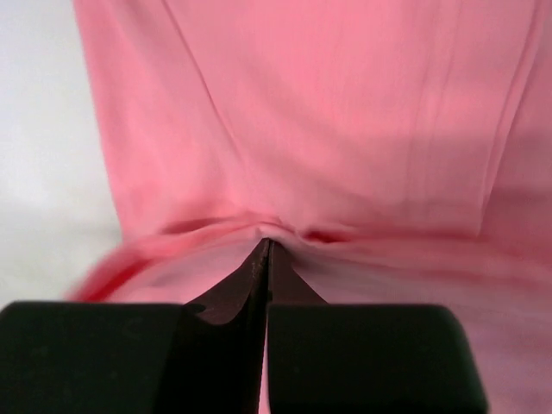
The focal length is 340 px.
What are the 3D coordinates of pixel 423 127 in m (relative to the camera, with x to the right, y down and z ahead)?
(0.052, -0.028, 0.124)

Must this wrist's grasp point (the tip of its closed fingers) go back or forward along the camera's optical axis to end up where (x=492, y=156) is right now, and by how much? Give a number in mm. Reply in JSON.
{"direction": "back", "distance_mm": 30}

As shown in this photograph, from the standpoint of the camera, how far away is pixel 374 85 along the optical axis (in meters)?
0.13

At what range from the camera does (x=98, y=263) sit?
0.21 m

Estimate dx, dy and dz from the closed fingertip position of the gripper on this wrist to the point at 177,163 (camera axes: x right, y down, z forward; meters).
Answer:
(-0.047, -0.039, 0.019)

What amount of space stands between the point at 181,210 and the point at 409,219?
0.11 metres

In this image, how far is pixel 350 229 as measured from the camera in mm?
144

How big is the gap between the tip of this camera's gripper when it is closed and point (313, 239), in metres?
0.02

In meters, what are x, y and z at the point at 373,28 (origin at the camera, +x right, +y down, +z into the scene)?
(0.033, -0.064, 0.121)

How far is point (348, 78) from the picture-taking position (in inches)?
5.11

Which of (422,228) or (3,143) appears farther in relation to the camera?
(3,143)

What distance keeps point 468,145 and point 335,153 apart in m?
0.05

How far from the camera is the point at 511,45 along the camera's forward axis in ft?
0.36

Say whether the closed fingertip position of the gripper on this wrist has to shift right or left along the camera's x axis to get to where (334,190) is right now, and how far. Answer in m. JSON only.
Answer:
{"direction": "right", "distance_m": 0.027}

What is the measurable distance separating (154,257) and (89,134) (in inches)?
3.19

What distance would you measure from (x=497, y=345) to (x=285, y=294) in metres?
0.10

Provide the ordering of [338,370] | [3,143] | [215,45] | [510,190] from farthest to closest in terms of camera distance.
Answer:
[3,143] > [215,45] > [510,190] > [338,370]

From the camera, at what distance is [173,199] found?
0.17 meters

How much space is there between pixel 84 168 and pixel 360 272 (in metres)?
0.17

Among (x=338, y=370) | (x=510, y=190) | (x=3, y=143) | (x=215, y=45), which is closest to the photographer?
(x=338, y=370)

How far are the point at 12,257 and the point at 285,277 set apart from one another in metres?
0.26

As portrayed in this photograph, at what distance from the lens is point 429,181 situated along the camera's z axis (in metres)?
0.13

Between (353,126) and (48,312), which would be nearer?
(48,312)

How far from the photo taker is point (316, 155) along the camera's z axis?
0.14m

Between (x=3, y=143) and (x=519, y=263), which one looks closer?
(x=519, y=263)

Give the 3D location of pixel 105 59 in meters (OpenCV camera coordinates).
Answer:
(-0.089, -0.073, 0.167)

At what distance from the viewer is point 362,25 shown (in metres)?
0.12
